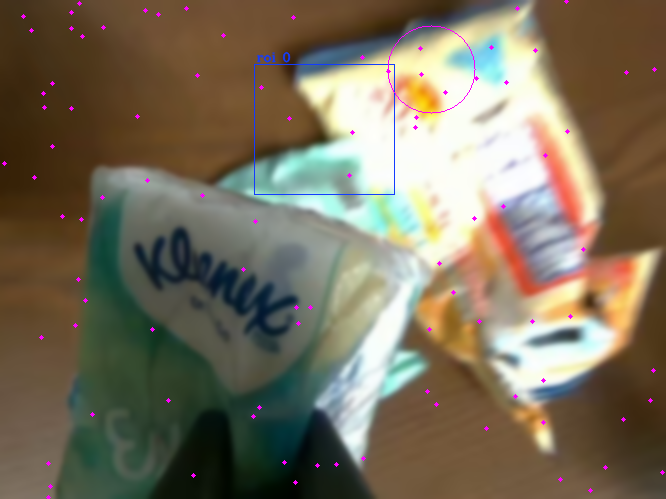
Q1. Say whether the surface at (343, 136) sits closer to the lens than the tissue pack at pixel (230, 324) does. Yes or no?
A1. No

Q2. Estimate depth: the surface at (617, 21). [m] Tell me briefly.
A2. It's roughly 0.430 m from the lens.

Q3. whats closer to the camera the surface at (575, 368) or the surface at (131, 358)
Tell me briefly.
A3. The surface at (131, 358), I think.

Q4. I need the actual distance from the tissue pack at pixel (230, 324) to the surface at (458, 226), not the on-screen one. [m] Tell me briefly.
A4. ~0.213 m

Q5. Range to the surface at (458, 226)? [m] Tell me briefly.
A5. I'd say 0.292 m.

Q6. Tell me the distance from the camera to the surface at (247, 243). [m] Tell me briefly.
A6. Looks like 0.091 m.

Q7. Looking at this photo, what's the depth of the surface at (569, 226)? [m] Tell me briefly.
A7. 0.286 m, roughly.

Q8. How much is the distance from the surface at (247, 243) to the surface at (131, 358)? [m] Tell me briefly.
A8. Straight line: 0.031 m.

